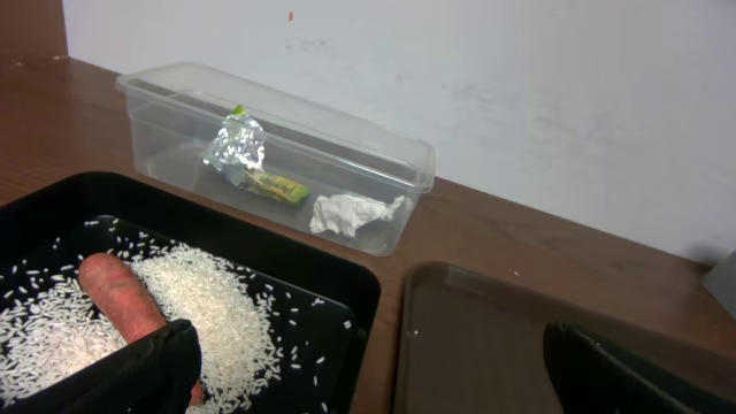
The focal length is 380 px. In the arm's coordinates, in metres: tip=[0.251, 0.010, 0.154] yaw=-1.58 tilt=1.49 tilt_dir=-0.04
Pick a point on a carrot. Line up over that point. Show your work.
Carrot: at (116, 291)
Where the gripper would land: below the picture
Error right in the picture ≈ -0.131 m
Error up in the picture ≈ 0.117 m
Picture right, in the arm's axes = (cos(yaw), sin(yaw)) = (cos(-1.58), sin(-1.58)) = (-0.009, -1.000)
Picture up, in the arm's axes = (-sin(yaw), cos(yaw)) = (1.000, -0.009)
Move = error right * picture right + error up * picture up = -0.131 * (-0.009, -1.000) + 0.117 * (1.000, -0.009) = (0.118, 0.130) m
Target = tip + move = (0.251, 0.010) + (0.118, 0.130) = (0.369, 0.140) m
Distance to move = sqrt(0.118^2 + 0.130^2) = 0.176 m
Already lined up (within 0.02 m)? 0.176 >= 0.02, so no
